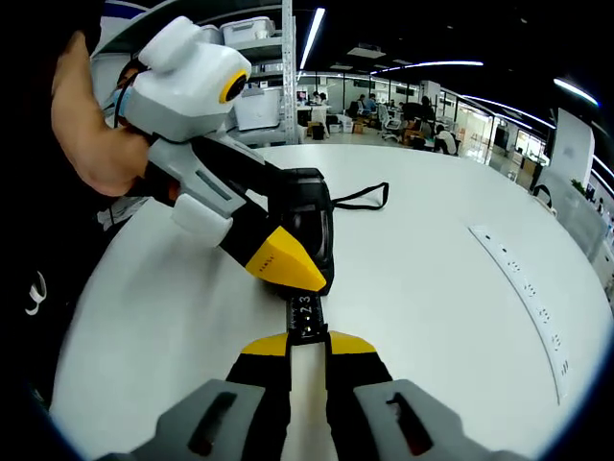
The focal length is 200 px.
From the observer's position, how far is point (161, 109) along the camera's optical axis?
0.07 metres

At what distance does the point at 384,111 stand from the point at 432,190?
4827mm

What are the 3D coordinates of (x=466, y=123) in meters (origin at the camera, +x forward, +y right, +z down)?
(3.526, 4.123, -2.985)

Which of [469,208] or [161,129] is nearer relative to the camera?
[161,129]

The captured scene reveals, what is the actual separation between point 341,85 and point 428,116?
2.75 metres

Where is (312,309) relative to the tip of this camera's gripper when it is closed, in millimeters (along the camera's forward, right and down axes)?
(7, -3, -12)

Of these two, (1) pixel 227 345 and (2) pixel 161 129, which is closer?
(2) pixel 161 129

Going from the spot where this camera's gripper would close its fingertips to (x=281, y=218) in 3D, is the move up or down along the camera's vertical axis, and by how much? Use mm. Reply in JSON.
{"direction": "up", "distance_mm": 73}

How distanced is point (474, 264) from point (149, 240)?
41.4 cm

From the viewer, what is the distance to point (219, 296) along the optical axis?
15.7cm

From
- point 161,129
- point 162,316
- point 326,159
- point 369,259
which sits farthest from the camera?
point 326,159

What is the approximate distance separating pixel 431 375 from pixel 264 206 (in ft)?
0.89

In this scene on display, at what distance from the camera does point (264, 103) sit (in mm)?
1009

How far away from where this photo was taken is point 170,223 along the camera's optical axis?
0.816ft

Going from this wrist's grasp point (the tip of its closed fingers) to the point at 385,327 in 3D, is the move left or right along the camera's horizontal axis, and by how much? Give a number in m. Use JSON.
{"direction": "right", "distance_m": 0.051}

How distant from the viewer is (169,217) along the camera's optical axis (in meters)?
0.26

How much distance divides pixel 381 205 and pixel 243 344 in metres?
0.24

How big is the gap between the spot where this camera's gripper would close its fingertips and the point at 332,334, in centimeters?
3.0

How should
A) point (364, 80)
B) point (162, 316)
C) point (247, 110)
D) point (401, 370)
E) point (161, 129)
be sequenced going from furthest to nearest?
point (364, 80) > point (247, 110) > point (162, 316) > point (401, 370) > point (161, 129)

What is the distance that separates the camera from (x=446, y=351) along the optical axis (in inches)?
4.28

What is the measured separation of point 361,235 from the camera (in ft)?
0.72

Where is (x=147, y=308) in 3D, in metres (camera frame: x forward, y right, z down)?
(0.136, -0.154, 0.068)

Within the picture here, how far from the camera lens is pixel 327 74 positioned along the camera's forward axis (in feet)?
15.18

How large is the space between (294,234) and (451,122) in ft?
19.41

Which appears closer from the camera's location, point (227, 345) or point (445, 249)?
point (227, 345)

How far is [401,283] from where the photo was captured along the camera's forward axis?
164 mm

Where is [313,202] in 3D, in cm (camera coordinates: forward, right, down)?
(12.7, 0.2, -2.2)
